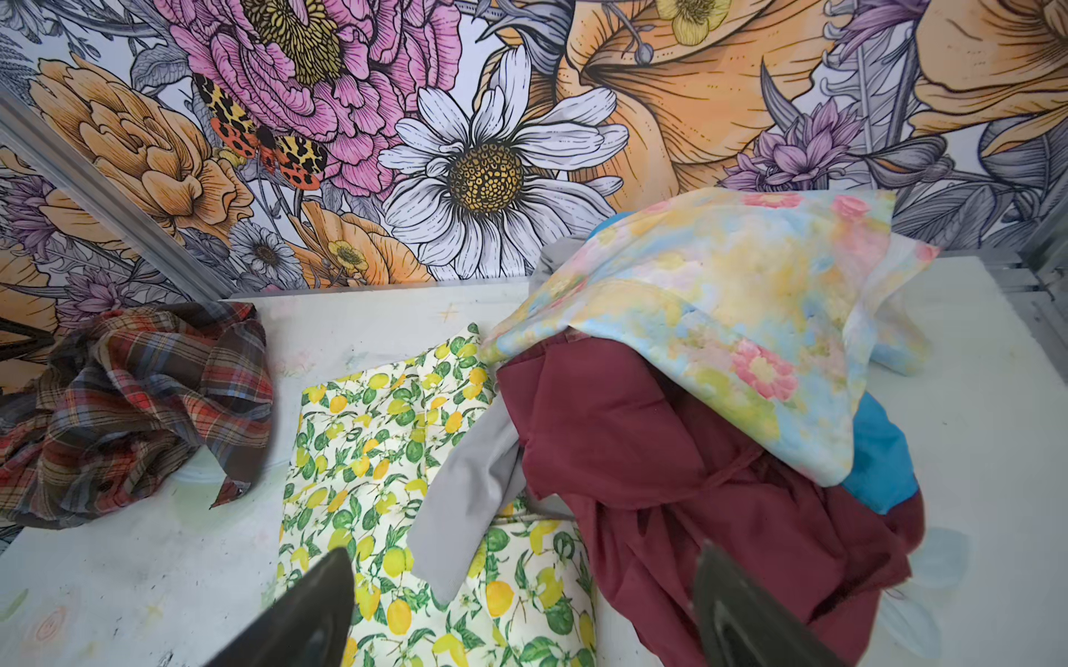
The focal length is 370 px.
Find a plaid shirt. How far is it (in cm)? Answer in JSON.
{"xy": [153, 383], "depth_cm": 44.2}
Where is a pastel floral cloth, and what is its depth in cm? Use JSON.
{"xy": [743, 285], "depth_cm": 26.7}
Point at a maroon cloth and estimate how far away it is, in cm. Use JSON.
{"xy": [662, 478], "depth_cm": 22.7}
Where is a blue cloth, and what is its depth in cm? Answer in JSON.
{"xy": [880, 482], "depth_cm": 23.8}
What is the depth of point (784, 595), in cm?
20.7
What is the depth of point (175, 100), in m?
0.462
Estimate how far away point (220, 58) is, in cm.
41.3
